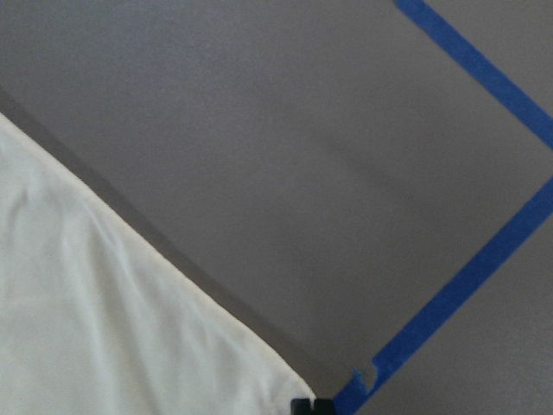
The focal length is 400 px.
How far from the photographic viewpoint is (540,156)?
0.537ft

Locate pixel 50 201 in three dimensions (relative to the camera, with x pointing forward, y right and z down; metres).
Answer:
(0.172, -0.098, -0.002)

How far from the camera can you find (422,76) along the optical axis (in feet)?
0.557

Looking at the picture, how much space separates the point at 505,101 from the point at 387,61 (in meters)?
0.051

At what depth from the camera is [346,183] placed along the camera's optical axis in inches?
6.60

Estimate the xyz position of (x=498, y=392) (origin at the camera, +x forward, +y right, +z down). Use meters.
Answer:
(0.156, 0.087, 0.073)

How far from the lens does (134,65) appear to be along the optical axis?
7.01 inches

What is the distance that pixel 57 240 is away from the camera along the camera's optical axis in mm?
171

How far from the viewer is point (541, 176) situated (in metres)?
0.163

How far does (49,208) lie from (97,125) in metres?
0.041

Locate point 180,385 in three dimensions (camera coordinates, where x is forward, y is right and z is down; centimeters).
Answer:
(16.3, -4.0, 7.3)

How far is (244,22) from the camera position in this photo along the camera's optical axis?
0.177 m

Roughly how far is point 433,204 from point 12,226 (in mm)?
180

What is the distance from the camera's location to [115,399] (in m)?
0.164

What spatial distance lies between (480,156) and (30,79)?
0.657 feet

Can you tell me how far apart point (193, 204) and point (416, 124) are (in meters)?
0.100

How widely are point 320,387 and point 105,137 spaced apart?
0.140m

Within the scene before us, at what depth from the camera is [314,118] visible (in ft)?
0.561
